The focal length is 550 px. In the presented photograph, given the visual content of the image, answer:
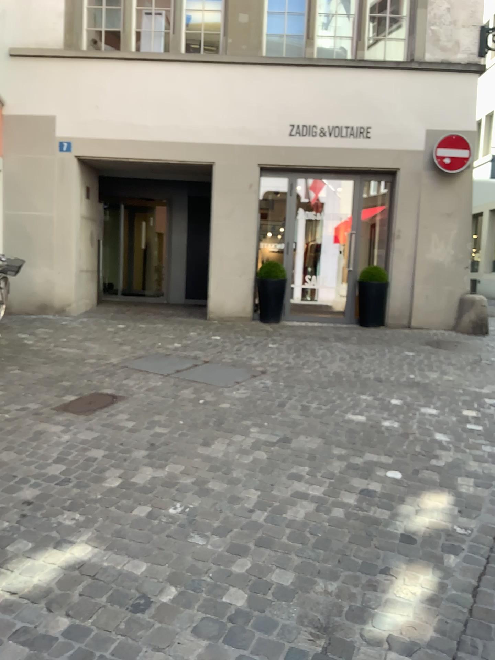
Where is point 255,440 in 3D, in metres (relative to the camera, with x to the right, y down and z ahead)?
(0.04, 0.75, 3.68)

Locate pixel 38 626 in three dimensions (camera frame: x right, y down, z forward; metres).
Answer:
(-0.74, 1.05, 1.94)

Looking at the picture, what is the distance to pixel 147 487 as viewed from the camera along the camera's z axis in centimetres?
295

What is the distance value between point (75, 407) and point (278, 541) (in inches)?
90.8

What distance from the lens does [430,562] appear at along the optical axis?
238 centimetres

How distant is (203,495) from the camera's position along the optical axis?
2.89 m

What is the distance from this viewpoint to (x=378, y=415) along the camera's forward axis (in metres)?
4.26

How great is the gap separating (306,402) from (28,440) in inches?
84.9

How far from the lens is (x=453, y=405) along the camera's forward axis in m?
4.52

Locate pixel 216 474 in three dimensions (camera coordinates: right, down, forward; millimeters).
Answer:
(-182, 832, 3145)

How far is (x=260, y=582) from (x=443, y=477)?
1.48m

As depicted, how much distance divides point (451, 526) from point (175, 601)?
139cm

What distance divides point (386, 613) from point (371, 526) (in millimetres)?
626

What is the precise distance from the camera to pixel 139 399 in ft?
14.8

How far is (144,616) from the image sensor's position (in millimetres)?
1991

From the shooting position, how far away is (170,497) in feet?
9.34

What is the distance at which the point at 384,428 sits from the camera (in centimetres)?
397
